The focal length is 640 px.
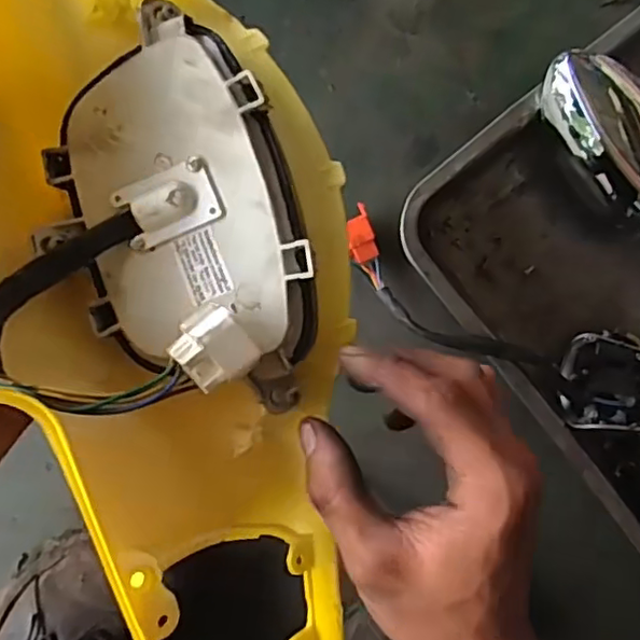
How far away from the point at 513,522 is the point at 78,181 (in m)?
0.228

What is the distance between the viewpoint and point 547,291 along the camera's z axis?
48.9cm

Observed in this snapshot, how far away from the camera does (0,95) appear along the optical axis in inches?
11.52

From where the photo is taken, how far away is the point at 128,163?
11.17 inches

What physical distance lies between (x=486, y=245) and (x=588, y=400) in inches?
5.46

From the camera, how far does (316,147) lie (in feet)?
0.980

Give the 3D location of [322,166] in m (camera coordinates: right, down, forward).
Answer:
(0.002, -0.071, 0.298)

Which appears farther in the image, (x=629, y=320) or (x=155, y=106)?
(x=629, y=320)

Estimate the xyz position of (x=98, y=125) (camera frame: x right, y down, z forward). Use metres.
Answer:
(-0.094, -0.084, 0.286)

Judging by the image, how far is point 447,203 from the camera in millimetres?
471

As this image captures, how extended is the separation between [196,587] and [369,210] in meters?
0.343

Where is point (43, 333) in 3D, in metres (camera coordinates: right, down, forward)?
(-0.114, 0.005, 0.283)

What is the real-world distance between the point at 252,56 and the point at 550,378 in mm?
324

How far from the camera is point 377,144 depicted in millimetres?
479

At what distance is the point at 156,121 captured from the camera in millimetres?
282

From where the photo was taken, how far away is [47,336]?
11.19 inches

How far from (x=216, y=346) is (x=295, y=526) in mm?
106

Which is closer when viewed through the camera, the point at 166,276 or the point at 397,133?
the point at 166,276

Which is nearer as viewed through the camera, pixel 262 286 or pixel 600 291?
pixel 262 286

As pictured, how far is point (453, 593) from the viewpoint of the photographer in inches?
9.42

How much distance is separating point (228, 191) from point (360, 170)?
221 mm
